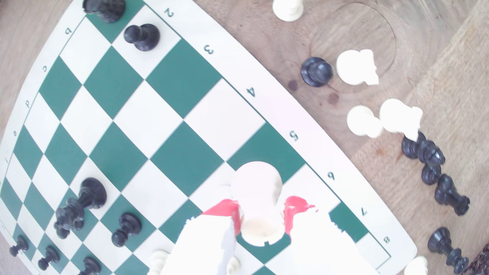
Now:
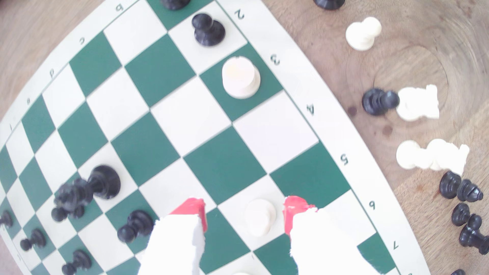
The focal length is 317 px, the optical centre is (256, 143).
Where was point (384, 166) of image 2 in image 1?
[336, 134]
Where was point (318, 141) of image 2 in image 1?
[265, 122]
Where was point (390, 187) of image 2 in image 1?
[346, 155]
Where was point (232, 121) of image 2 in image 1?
[183, 117]
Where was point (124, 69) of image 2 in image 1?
[84, 87]
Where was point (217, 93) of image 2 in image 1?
[164, 93]
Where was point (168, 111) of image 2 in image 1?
[129, 118]
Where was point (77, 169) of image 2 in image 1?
[69, 186]
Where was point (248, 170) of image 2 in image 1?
[207, 160]
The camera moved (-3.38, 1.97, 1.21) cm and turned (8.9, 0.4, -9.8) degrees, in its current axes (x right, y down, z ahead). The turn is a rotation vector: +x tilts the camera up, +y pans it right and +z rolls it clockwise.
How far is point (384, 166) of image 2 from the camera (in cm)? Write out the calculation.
Match in image 1: (336, 134)
Lens distortion: too large to triangulate
Depth by eye ~ 18.7 cm
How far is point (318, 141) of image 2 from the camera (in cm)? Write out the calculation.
Match in image 1: (265, 122)
Lens distortion: small
With the camera's turn undone = (265, 122) rotated by (-8.9, -0.4, 9.8) degrees = (262, 173)
Shift in x = 262 - 318 = -56 px
Pixels from centre = 262 - 256 = 6 px
Depth = (focal length * move right - pixels from centre * move ahead) / shift = (317 * (-3.38) - 6 * 1.21) / (-56) = (-1071.46 - 7.26) / (-56) = -1078.72 / (-56) = 19.3 cm
